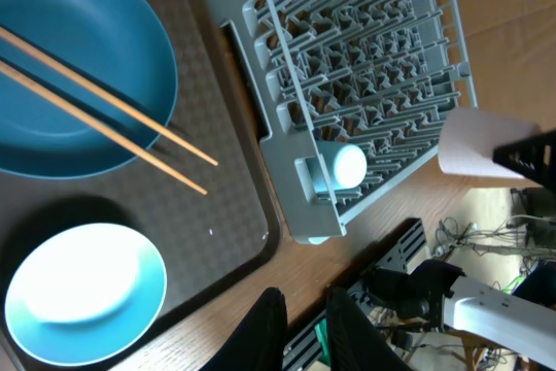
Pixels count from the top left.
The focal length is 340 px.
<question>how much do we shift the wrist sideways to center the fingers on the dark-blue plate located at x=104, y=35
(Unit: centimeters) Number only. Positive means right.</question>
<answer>-19.9</answer>
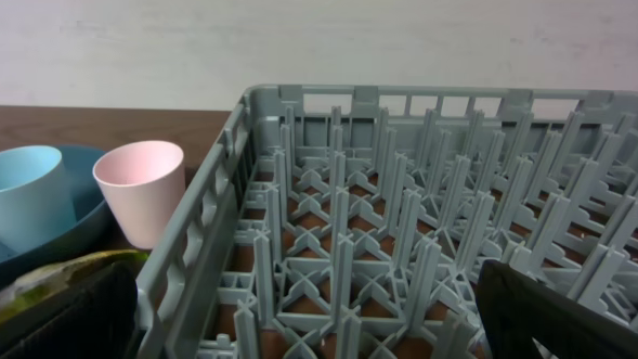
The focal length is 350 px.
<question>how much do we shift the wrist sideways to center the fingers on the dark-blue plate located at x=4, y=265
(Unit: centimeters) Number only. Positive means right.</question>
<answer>-22.0</answer>
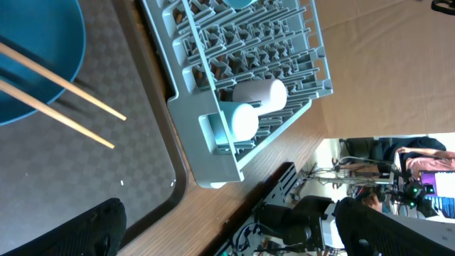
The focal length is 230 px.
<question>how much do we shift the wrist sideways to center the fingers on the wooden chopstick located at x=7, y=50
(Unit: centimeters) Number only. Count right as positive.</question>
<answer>-19.2</answer>
